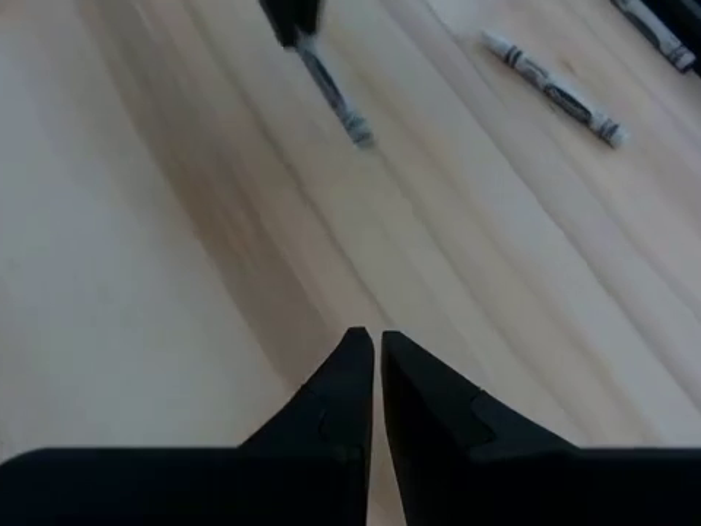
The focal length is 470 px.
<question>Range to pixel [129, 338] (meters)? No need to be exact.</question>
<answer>around 0.18 m</answer>
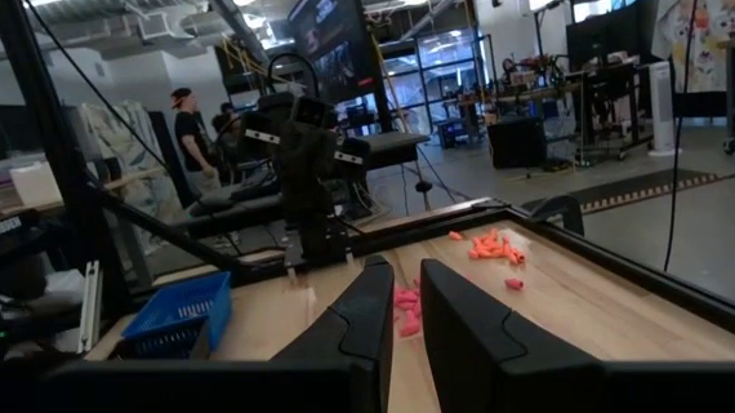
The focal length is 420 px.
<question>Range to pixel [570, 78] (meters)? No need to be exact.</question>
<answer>around 4.06 m</answer>
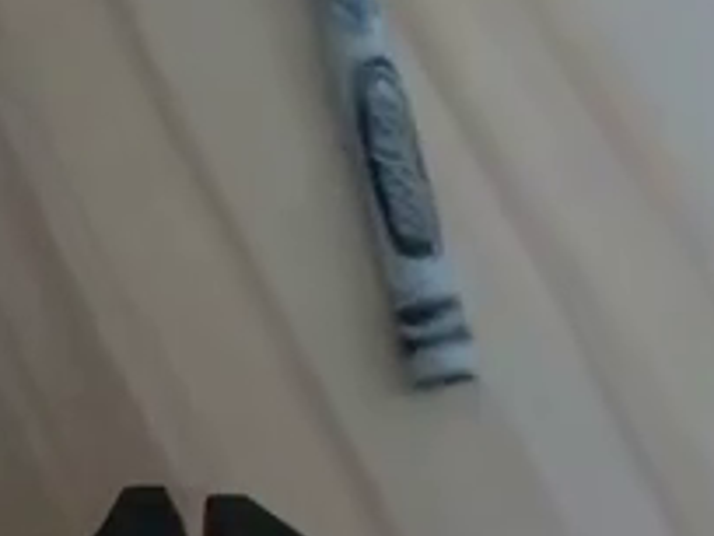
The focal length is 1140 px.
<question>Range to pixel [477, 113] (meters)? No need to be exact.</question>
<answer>around 0.18 m</answer>
